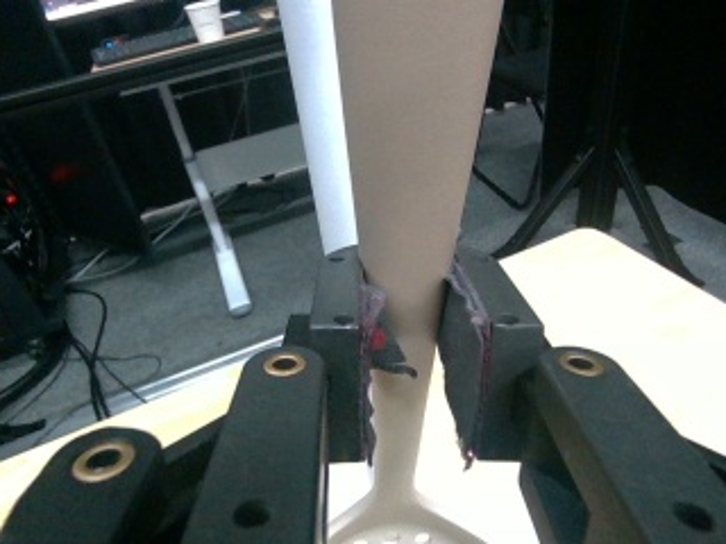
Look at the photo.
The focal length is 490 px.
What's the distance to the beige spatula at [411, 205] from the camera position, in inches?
3.2in.
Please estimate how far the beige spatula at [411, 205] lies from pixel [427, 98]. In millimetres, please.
18mm.
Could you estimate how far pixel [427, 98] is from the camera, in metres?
0.068m.
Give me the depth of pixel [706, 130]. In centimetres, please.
137.7cm.
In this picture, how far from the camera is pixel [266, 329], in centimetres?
144.1cm.
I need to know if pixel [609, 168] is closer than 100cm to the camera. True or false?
False.
